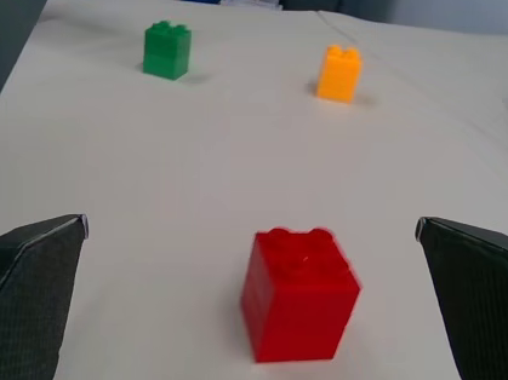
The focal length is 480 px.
(1) The orange-yellow brick located at (x=342, y=67) would fall on which page of a book spread, right or left, if the image is printed as-is?
Solution: right
(2) Which wording, farther from or closer to, turns 'the red cube located at (x=301, y=287) is ___ the lens than the orange-yellow brick located at (x=342, y=67)' into an incorrect statement?
Solution: farther from
(3) Rebuilding this photo as paper cutout layers, should the orange-yellow brick located at (x=342, y=67) be placed in front of the red cube located at (x=301, y=287)?
Solution: no
